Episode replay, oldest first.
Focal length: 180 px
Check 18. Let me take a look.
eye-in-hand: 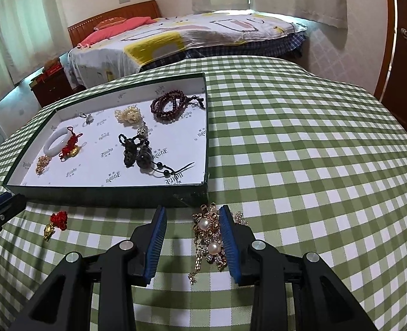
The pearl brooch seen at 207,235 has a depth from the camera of 5.2 inches.
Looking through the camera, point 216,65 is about 16.9 inches away.
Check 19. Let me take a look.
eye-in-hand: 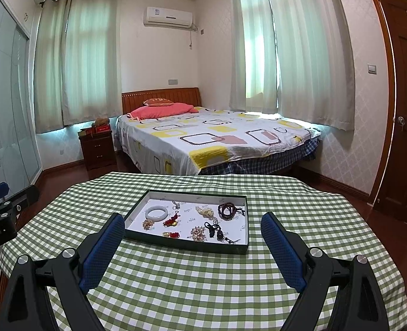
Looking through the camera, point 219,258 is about 15.1 inches away.
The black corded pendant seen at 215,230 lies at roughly 18.5 inches from the camera.
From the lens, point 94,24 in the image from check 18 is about 60.1 inches away.
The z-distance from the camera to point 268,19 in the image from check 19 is 59.8 inches.
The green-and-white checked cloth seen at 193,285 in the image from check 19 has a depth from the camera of 12.3 inches.
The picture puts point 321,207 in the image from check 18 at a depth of 5.6 inches.
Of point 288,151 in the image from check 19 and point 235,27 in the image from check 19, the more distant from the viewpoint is point 235,27 in the image from check 19.
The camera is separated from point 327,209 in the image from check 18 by 5.4 inches.
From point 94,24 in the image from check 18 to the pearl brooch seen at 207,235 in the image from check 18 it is 107.8 inches.
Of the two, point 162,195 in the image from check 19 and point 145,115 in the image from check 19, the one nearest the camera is point 162,195 in the image from check 19.
